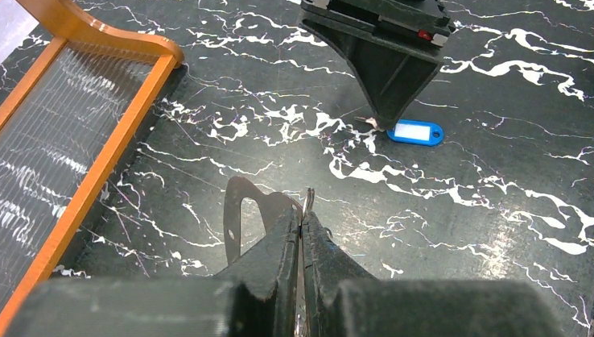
In camera coordinates, the surface at column 447, row 162 has a depth of 0.295 m.
The surface at column 403, row 68 sits 0.246 m from the camera.
Measured from the camera, the closer of the surface at column 173, row 98 and the surface at column 232, row 180 is the surface at column 232, row 180.
The surface at column 80, row 218 sits 0.325 m from the camera.
The scene depth at the surface at column 374, row 69 is 0.249 m.
From where the picture was taken, the surface at column 204, row 102 is about 0.378 m away.
